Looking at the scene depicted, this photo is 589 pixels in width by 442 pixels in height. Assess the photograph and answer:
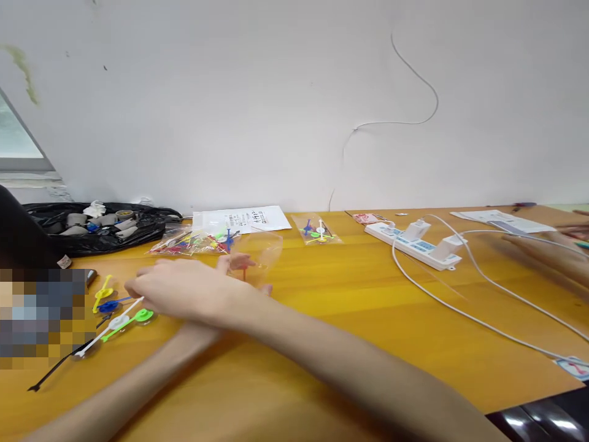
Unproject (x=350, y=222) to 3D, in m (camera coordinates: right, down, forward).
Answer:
(0.181, 0.004, 0.662)

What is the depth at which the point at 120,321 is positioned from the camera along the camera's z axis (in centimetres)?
25.0

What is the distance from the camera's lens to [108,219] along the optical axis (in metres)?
0.47

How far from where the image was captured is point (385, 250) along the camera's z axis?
502 millimetres

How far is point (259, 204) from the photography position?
2.173 feet

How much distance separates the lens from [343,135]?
1.851 ft

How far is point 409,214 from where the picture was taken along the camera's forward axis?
30.84 inches

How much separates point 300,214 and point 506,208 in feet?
3.16

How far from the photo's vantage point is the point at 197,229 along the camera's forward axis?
1.605ft

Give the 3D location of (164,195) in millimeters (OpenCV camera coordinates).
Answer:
(-398, -105, 551)

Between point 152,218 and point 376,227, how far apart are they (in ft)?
2.05

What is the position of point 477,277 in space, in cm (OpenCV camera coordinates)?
(38.1, 15.9, 45.4)

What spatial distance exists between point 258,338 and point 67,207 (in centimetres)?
65.8

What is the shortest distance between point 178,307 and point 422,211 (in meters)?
0.89

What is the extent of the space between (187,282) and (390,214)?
77.2 cm

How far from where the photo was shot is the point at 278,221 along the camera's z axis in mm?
586

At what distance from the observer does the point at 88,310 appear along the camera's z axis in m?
0.26
